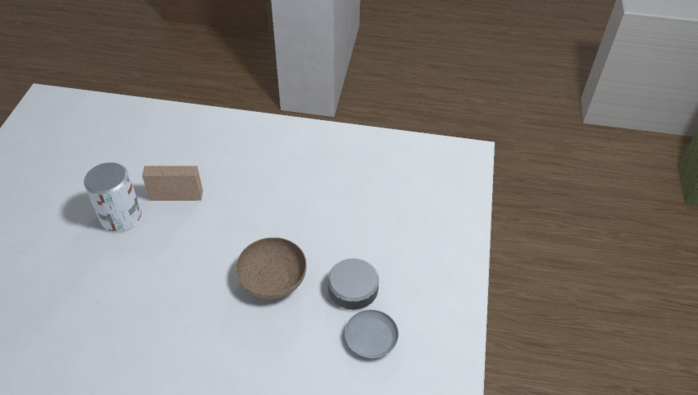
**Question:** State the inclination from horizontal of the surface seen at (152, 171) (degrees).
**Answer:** 2

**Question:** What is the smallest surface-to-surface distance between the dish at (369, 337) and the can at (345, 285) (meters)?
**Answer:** 0.011

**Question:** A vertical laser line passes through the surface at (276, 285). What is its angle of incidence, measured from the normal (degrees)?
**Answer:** 1

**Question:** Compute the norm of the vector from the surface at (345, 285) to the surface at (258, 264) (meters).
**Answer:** 0.163

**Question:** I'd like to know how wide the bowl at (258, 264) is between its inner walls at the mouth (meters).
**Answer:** 0.113

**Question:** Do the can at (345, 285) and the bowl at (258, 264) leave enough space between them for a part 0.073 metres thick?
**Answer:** nope

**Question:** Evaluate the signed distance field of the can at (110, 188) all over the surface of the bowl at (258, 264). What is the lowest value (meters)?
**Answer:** 0.220

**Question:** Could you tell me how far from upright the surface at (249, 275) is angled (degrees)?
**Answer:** 58

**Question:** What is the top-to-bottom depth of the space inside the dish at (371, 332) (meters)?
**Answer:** 0.012

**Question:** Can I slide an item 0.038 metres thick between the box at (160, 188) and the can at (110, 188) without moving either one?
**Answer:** nope

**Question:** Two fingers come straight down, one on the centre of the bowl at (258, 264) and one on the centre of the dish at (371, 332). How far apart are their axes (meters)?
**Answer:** 0.200

